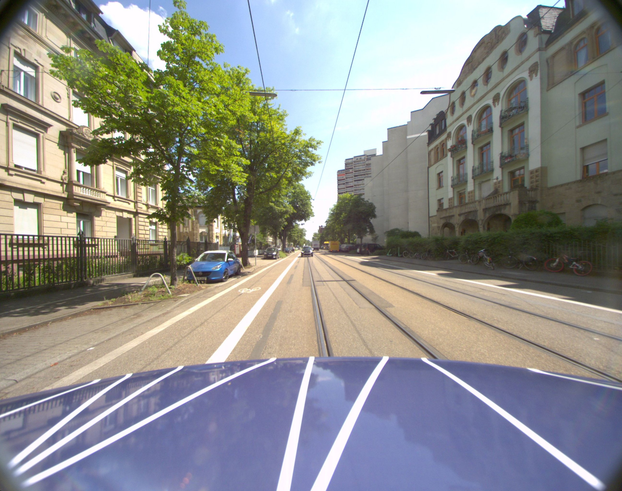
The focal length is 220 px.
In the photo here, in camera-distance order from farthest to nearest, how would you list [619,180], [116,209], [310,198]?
[310,198], [116,209], [619,180]

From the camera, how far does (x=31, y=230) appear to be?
1182 cm

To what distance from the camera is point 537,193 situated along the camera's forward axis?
1569cm

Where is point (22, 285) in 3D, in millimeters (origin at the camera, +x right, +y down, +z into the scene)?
(-10933, 1415, 8238)

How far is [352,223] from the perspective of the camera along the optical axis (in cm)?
4395

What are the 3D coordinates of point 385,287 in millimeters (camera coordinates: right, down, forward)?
(2814, 1517, 8325)

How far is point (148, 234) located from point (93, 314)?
17338mm

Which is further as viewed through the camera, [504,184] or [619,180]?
[504,184]

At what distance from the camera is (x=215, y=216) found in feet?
50.2

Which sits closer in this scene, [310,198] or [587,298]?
[587,298]

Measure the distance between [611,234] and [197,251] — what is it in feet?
80.3

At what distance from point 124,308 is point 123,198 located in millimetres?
16069

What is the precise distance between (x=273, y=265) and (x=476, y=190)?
21.1 metres

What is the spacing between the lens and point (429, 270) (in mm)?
13319

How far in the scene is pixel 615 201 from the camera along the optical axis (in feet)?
39.9

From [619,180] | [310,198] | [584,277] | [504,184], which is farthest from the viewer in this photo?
[310,198]

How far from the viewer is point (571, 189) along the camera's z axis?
46.5 ft

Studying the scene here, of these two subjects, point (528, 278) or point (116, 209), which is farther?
point (116, 209)

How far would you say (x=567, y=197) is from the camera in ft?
47.3

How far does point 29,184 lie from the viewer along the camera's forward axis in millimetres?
11620

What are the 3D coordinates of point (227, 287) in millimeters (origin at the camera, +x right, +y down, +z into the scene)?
(-3696, 1744, 9581)

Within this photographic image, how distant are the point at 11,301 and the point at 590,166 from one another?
29183 millimetres

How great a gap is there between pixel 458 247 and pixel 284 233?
1324 inches
